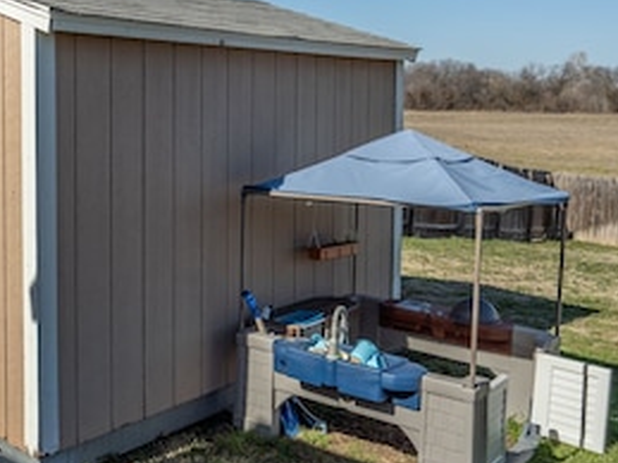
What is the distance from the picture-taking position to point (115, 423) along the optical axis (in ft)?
14.7

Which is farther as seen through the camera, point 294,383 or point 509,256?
point 509,256

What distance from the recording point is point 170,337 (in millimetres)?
4774

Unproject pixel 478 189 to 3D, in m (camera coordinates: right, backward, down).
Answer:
(0.91, -4.66, -0.26)

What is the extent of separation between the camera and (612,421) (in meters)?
5.91

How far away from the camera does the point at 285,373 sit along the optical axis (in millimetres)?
4863

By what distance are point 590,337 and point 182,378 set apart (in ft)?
15.4

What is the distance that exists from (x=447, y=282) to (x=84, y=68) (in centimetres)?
749

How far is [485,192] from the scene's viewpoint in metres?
4.67

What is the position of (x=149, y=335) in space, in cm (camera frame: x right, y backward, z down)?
(-96, -461, 61)

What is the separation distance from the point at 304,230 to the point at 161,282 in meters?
1.55

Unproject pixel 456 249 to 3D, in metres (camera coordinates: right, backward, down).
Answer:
(2.27, -13.46, 0.23)

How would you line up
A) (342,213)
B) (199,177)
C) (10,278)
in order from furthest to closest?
(342,213)
(199,177)
(10,278)

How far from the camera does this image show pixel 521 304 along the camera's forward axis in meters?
9.68

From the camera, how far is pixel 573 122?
33085 millimetres

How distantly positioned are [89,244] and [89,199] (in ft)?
0.81

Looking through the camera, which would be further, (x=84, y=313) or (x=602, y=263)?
(x=602, y=263)

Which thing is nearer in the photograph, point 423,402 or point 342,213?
point 423,402

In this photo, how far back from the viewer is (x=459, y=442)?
4.40 m

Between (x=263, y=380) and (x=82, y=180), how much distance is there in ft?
5.79

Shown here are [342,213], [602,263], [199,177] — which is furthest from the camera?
[602,263]

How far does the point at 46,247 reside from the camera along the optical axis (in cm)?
386

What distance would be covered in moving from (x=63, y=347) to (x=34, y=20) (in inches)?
68.2
